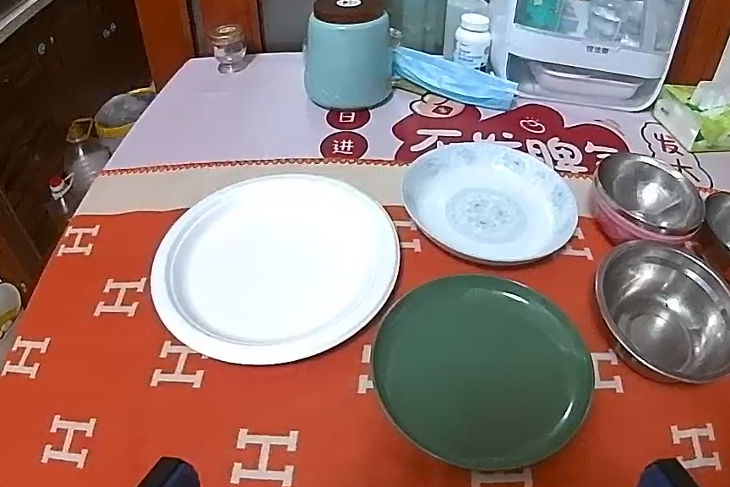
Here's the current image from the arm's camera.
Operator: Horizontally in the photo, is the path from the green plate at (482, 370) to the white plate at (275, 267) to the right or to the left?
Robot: Left.
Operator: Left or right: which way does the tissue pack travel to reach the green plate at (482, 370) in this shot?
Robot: Left.
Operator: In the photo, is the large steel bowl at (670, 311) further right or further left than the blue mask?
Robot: Right.
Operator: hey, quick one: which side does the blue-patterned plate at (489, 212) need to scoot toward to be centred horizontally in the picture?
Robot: Left.
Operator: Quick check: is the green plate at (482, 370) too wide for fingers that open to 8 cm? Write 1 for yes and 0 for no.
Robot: 1
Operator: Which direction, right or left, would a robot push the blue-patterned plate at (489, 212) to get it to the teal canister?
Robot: Left.
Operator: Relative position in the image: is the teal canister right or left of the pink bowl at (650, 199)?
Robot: Left.
